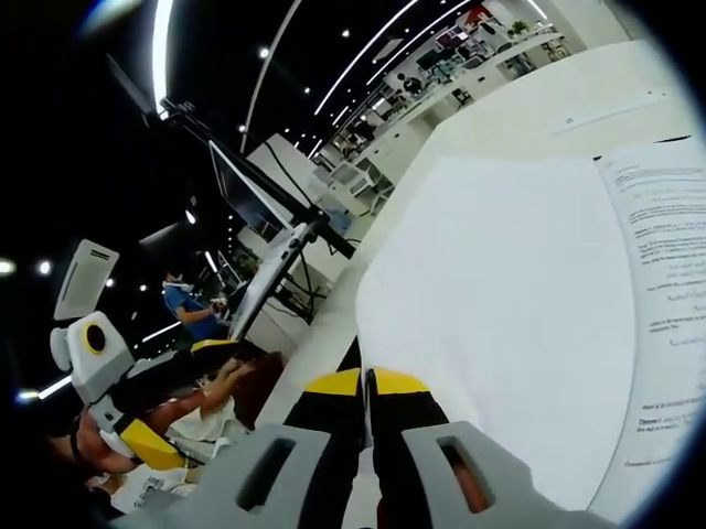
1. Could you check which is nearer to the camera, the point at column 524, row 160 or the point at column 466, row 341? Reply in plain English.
Between the point at column 524, row 160 and the point at column 466, row 341, the one that comes first in depth is the point at column 466, row 341.
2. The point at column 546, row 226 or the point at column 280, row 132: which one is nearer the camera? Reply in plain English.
Measured from the camera, the closer of the point at column 546, row 226 and the point at column 280, row 132 is the point at column 546, row 226.
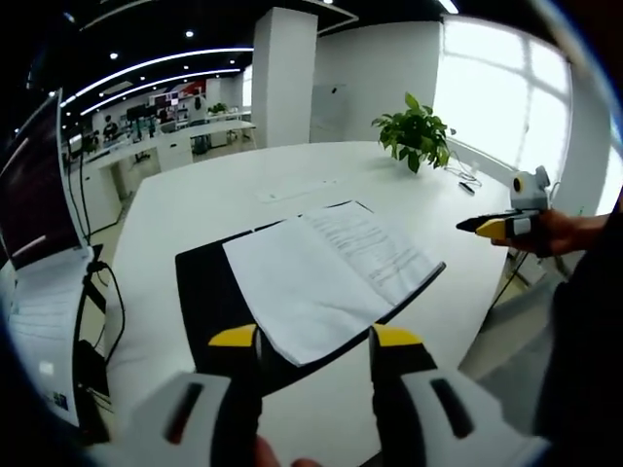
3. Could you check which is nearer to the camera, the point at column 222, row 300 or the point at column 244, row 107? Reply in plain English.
Between the point at column 222, row 300 and the point at column 244, row 107, the one that comes first in depth is the point at column 222, row 300.
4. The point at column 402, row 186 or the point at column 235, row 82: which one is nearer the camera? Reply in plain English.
Measured from the camera, the closer of the point at column 402, row 186 and the point at column 235, row 82 is the point at column 402, row 186.
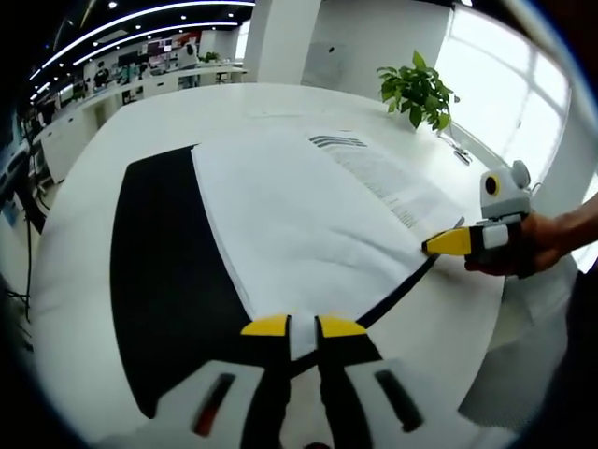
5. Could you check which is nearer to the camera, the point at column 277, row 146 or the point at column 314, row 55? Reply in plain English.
Between the point at column 277, row 146 and the point at column 314, row 55, the one that comes first in depth is the point at column 277, row 146.
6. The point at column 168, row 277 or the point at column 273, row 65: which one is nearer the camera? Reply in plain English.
Measured from the camera, the closer of the point at column 168, row 277 and the point at column 273, row 65 is the point at column 168, row 277.
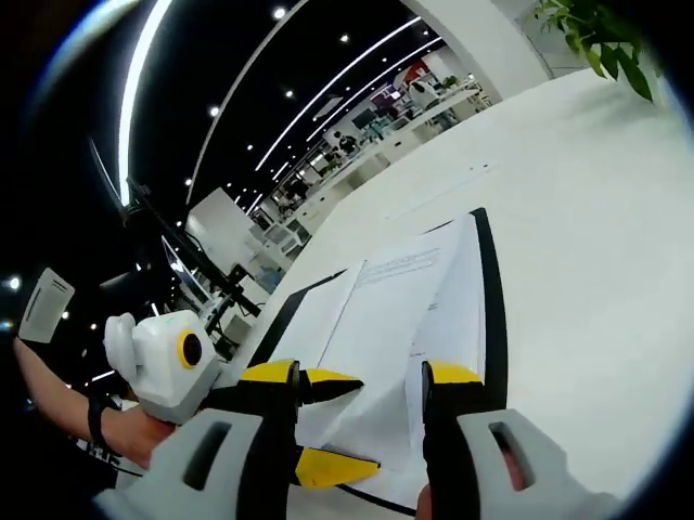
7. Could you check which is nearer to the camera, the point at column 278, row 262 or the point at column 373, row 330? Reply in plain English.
Between the point at column 278, row 262 and the point at column 373, row 330, the one that comes first in depth is the point at column 373, row 330.
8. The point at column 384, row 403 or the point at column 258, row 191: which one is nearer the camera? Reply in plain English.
Measured from the camera, the closer of the point at column 384, row 403 and the point at column 258, row 191 is the point at column 384, row 403.
